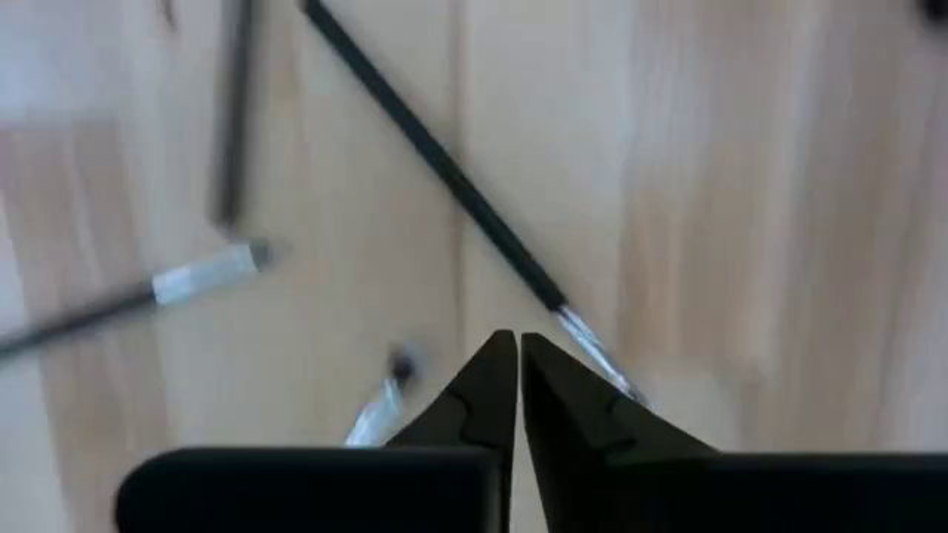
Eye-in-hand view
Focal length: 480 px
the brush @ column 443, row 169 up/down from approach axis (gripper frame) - 1.4 in up
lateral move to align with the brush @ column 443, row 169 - 0.7 in left
